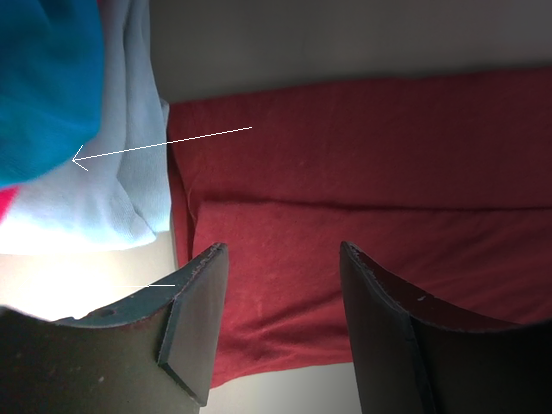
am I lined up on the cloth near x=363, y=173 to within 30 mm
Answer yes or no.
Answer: no
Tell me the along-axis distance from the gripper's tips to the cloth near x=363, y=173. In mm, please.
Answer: 62 mm
